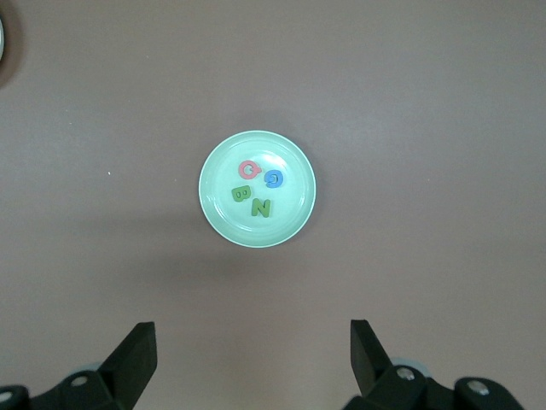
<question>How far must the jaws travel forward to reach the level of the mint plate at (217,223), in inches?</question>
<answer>16 in more.</answer>
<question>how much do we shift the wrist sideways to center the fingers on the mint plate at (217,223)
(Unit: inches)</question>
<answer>3 in left, roughly.</answer>
